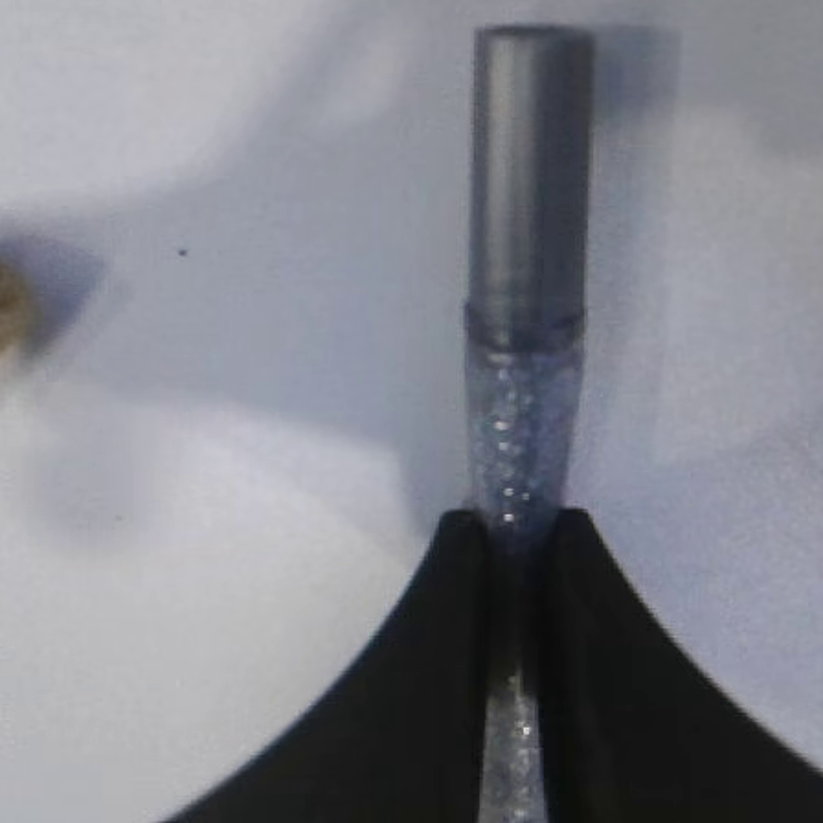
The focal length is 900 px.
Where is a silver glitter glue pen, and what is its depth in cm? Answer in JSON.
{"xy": [533, 70], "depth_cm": 8.7}
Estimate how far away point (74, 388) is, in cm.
11.2
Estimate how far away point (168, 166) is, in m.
0.10
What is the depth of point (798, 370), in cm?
11.3
